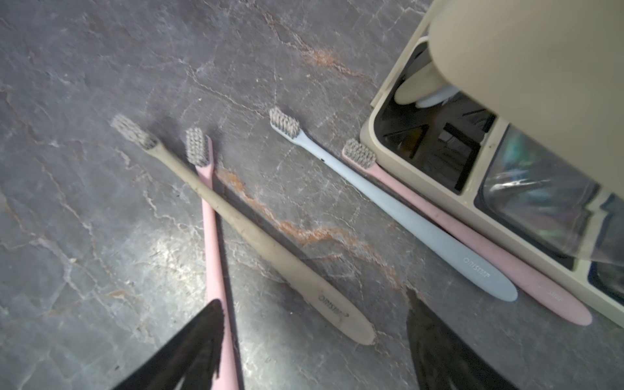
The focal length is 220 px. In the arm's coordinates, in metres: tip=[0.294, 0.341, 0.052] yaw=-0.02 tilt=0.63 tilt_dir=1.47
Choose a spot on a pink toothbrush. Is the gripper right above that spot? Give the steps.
Pink toothbrush: at (213, 236)
Where the gripper would land: (310, 290)
Gap right in the image ~ -0.060 m
Gap up in the image ~ 0.030 m
Image right, in the arm's axes = (cos(yaw), sin(yaw)) = (cos(-0.02), sin(-0.02)) = (1.000, -0.020)
Image up, in the arm's axes = (-sin(yaw), cos(yaw)) = (0.020, 1.000)
Move = gap right * image right + gap up * image up = -0.060 * (1.000, -0.020) + 0.030 * (0.020, 1.000) = (-0.059, 0.031) m
New position = tip + move = (0.294, 0.341) + (-0.059, 0.031) = (0.235, 0.372) m
Distance to move = sqrt((-0.059)**2 + 0.031**2) = 0.067 m
Lined up (within 0.02 m)? 0.067 >= 0.02, so no
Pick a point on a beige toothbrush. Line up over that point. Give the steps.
Beige toothbrush: at (243, 226)
Where the gripper would land: (310, 290)
Gap right in the image ~ -0.042 m
Gap up in the image ~ 0.035 m
Image right, in the arm's axes = (cos(yaw), sin(yaw)) = (cos(-0.02), sin(-0.02)) = (1.000, -0.020)
Image up, in the arm's axes = (-sin(yaw), cos(yaw)) = (0.020, 1.000)
Move = gap right * image right + gap up * image up = -0.042 * (1.000, -0.020) + 0.035 * (0.020, 1.000) = (-0.041, 0.036) m
New position = tip + move = (0.294, 0.341) + (-0.041, 0.036) = (0.253, 0.377) m
Distance to move = sqrt((-0.041)**2 + 0.036**2) = 0.055 m
Lined up before the move (within 0.02 m)? 0.055 >= 0.02, so no
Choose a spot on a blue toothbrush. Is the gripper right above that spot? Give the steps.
Blue toothbrush: at (405, 216)
Where the gripper would land: (310, 290)
Gap right in the image ~ 0.058 m
Gap up in the image ~ 0.042 m
Image right, in the arm's axes = (cos(yaw), sin(yaw)) = (cos(-0.02), sin(-0.02)) = (1.000, -0.020)
Image up, in the arm's axes = (-sin(yaw), cos(yaw)) = (0.020, 1.000)
Move = gap right * image right + gap up * image up = 0.058 * (1.000, -0.020) + 0.042 * (0.020, 1.000) = (0.059, 0.041) m
New position = tip + move = (0.294, 0.341) + (0.059, 0.041) = (0.353, 0.382) m
Distance to move = sqrt(0.059**2 + 0.041**2) = 0.072 m
Lined up (within 0.02 m)? 0.072 >= 0.02, so no
